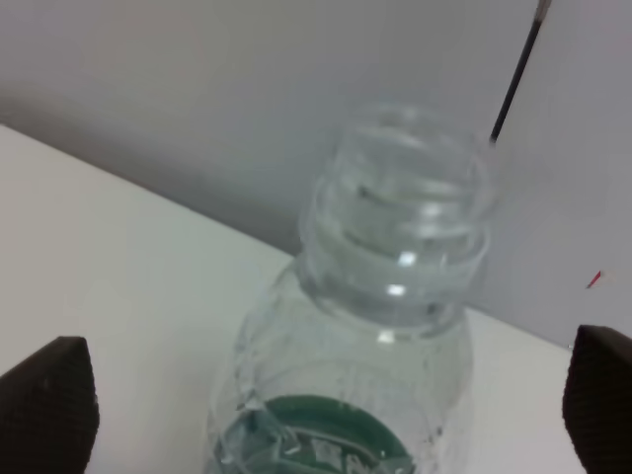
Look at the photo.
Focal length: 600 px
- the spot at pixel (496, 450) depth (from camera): 0.272 m
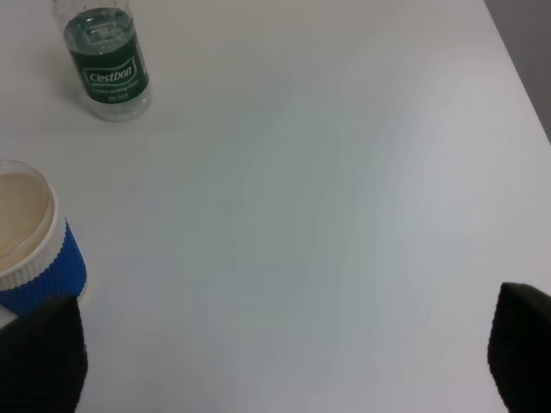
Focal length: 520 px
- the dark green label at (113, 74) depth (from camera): 0.421 m
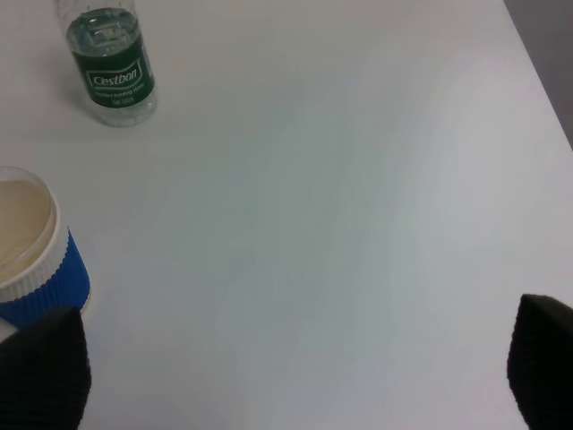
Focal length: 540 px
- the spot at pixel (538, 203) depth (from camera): 0.431 m
